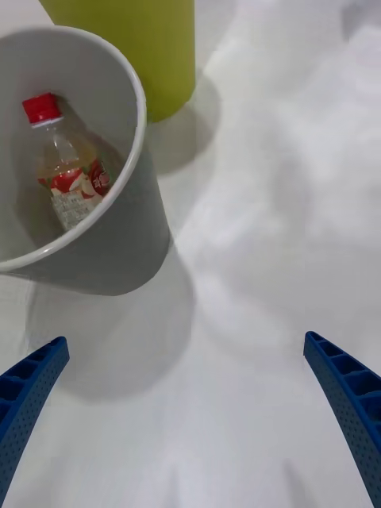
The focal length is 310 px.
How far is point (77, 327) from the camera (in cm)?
40.8
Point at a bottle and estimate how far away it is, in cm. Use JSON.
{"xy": [71, 168], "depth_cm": 30.4}
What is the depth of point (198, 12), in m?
0.547
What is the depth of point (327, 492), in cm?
32.4
